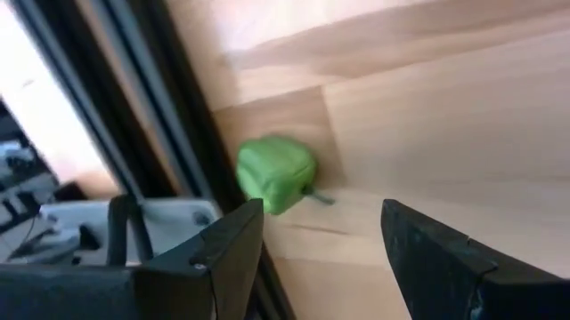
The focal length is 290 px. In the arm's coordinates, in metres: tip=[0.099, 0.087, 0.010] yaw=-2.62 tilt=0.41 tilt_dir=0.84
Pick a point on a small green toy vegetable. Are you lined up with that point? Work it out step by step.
Small green toy vegetable: pixel (277, 173)
Where the gripper would land: (338, 168)
Gap right in the picture ≈ -0.024 m
Gap up in the picture ≈ 0.003 m
Picture right, in the arm's axes = (cos(yaw), sin(yaw)) = (cos(-2.62), sin(-2.62)) = (-0.867, -0.498)
Picture up, in the arm's axes = (-sin(yaw), cos(yaw)) = (0.498, -0.867)
Move = gap right × picture right + gap up × picture up = -0.024 × (-0.867, -0.498) + 0.003 × (0.498, -0.867) = (0.022, 0.009) m
Target = tip + move = (0.099, 0.087) + (0.022, 0.009) = (0.121, 0.096) m
Distance to move = √(0.022² + 0.009²) = 0.024 m
Lined up (within 0.02 m)? 0.024 ≥ 0.02, so no
